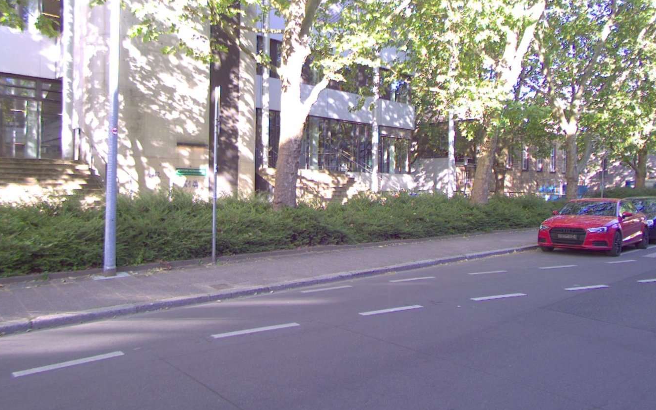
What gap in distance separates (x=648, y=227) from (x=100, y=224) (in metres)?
14.2

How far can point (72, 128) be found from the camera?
15522mm

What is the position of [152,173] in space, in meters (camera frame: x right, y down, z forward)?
(-6.12, -1.04, 16.55)

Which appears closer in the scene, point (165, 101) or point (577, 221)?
point (577, 221)

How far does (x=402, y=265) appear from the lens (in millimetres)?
10086

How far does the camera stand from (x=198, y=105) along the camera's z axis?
1768cm

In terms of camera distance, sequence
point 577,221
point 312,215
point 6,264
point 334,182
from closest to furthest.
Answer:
point 6,264 → point 312,215 → point 577,221 → point 334,182

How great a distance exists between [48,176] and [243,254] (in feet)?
26.8

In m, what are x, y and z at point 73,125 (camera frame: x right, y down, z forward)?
(-9.10, -2.72, 16.68)

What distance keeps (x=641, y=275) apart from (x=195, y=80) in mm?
14496

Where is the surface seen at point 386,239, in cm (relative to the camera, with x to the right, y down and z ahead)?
(149, 86, 1293)

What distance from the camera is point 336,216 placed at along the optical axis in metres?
11.9

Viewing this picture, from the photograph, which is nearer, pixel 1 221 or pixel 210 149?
pixel 1 221

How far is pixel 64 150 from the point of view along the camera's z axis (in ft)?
50.3

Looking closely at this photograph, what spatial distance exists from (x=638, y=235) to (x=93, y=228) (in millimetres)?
13439

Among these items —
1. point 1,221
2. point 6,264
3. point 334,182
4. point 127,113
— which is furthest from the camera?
point 334,182

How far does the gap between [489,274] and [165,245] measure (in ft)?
19.7

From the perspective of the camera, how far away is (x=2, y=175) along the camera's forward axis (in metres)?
13.1

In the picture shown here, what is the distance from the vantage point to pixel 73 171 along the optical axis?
14.8 metres

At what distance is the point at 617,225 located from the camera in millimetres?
12587

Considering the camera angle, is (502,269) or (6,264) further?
(502,269)

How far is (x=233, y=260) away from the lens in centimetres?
938

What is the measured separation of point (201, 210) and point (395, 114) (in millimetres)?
25001
